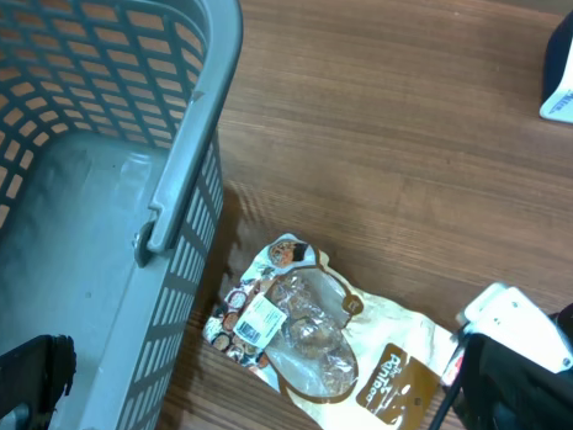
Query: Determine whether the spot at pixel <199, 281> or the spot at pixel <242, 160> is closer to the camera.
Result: The spot at pixel <199, 281>
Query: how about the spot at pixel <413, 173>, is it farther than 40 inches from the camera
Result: No
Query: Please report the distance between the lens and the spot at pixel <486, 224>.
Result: 18.5 inches
